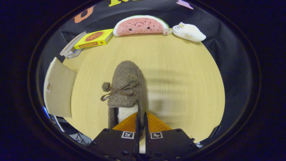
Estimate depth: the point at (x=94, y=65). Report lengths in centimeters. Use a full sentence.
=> Along the camera's viewing axis, the point at (x=94, y=65) is 24.1 centimeters out.
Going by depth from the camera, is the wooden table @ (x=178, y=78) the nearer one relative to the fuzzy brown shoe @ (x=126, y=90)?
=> no
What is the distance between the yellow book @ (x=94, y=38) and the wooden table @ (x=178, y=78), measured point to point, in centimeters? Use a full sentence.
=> The yellow book @ (x=94, y=38) and the wooden table @ (x=178, y=78) sit about 49.0 centimeters from each other.
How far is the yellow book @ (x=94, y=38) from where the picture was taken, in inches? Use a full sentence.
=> From the lens, the yellow book @ (x=94, y=38) is about 10.2 inches away.
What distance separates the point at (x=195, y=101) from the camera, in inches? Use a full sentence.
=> The depth of the point at (x=195, y=101) is 6.6 inches.
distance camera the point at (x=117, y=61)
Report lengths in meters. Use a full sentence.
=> Along the camera's viewing axis, the point at (x=117, y=61) is 0.241 meters out.
